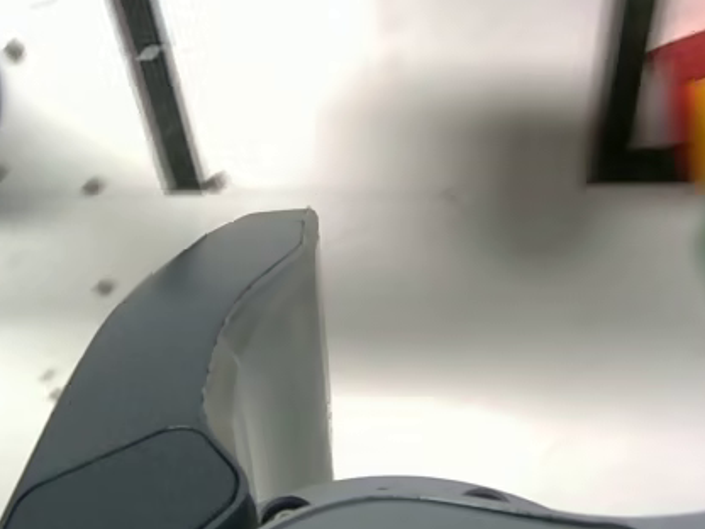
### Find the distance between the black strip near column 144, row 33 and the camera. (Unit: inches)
10.6 inches

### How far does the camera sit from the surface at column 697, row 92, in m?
0.213 metres

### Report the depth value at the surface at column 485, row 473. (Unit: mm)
414 millimetres

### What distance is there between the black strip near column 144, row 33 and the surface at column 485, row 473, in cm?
31.7 centimetres

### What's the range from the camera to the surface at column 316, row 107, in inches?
11.0 inches

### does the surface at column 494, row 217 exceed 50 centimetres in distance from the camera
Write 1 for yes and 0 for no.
0

